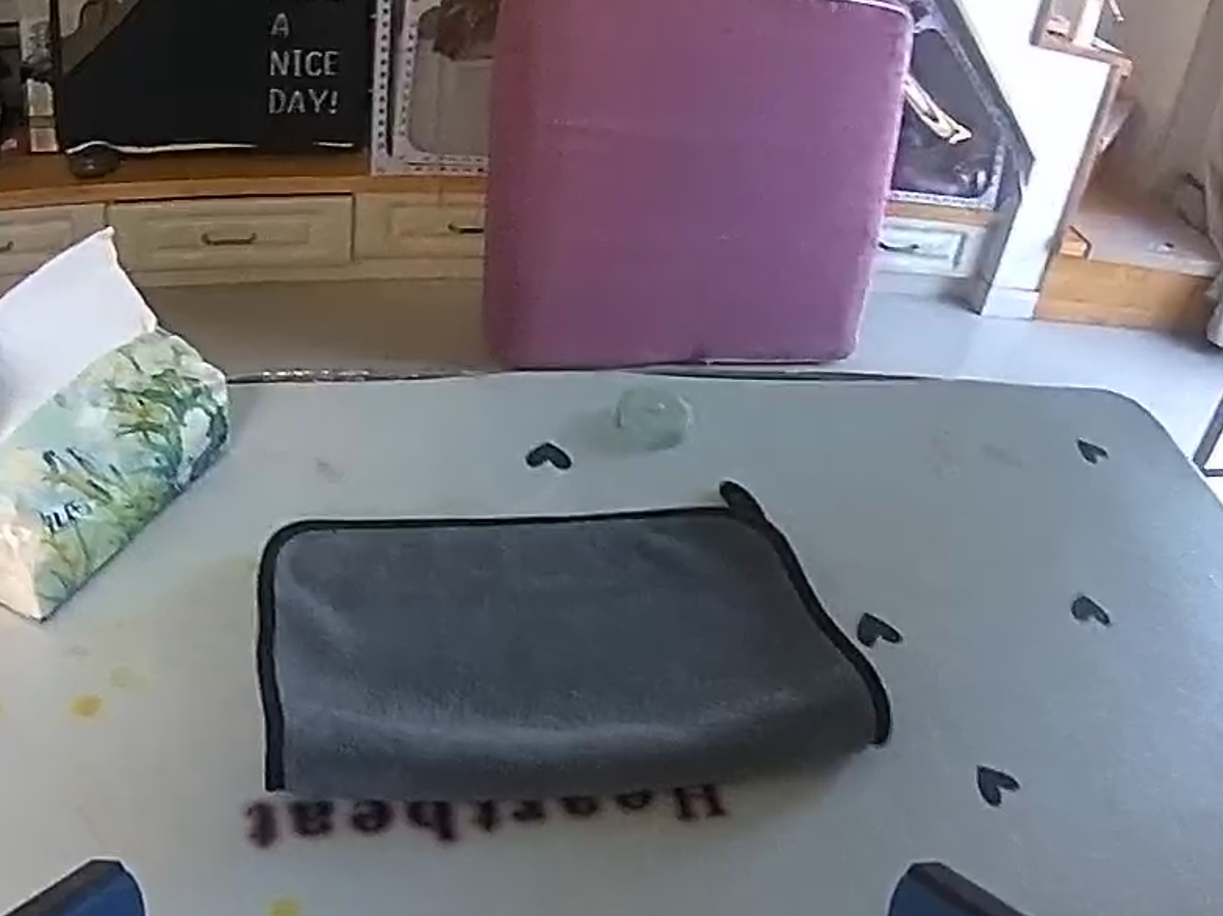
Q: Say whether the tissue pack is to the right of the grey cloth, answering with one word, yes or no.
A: No
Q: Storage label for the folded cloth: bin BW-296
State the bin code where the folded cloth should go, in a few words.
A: Bin BW-296
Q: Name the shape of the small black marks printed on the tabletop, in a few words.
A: Heart shapes
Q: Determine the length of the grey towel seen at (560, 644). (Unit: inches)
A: 11.7 in
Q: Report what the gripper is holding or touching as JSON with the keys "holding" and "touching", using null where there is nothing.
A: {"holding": null, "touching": null}
